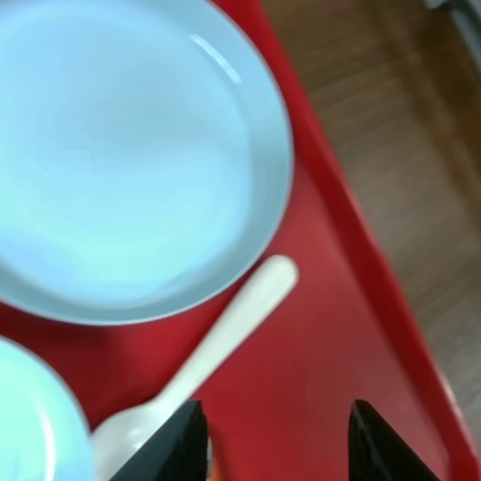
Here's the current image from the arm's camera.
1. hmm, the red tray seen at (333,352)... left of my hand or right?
right
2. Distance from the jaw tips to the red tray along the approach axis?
about 6.1 inches
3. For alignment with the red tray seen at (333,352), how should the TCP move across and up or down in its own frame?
right 1.2 inches, then down 3.9 inches
